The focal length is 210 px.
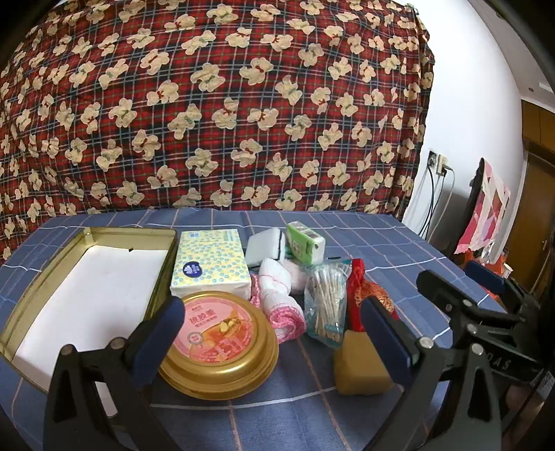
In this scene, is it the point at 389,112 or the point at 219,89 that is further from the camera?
the point at 389,112

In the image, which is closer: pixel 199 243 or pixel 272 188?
pixel 199 243

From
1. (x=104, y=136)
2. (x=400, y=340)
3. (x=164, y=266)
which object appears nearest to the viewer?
(x=400, y=340)

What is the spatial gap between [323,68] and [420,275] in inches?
21.81

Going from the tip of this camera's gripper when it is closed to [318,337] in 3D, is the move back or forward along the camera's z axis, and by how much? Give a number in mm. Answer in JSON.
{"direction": "forward", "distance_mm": 83}

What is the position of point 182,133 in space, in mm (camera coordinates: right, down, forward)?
(-199, -232, 406)

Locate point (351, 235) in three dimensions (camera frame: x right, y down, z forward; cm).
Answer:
(20.2, -0.5, 50.6)

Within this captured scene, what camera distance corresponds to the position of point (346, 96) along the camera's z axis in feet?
1.56

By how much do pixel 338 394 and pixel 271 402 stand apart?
0.07 meters

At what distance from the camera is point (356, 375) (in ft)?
0.48

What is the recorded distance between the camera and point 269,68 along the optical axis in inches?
14.76

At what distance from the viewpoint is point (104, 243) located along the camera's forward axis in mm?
296

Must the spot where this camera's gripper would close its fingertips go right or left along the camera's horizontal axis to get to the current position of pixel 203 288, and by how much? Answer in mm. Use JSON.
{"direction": "left", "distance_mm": 74}

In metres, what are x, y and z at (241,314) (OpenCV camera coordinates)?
(-0.028, 0.072, 0.186)

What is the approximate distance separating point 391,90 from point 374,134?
17.2 centimetres

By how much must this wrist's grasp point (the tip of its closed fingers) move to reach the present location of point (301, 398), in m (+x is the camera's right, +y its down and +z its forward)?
(0.029, 0.118, 0.027)

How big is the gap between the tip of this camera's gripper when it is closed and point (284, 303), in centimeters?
8.2

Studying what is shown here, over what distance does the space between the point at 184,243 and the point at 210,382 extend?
196 mm

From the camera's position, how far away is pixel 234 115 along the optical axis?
0.42m

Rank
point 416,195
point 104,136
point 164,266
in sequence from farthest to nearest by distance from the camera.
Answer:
point 416,195
point 104,136
point 164,266

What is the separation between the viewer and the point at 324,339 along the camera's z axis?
0.21m

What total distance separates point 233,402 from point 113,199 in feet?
1.74

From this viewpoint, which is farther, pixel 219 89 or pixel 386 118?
pixel 386 118

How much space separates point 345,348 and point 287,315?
0.07 meters

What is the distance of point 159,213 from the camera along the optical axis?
470 mm

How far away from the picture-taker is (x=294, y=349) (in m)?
0.21

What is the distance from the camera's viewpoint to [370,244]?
473 millimetres
